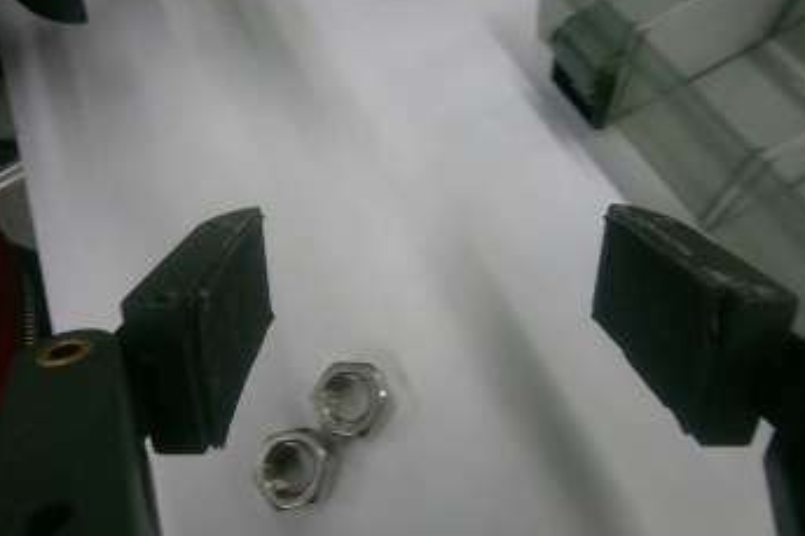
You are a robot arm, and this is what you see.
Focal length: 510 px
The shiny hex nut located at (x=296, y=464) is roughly 2.3 centimetres across.
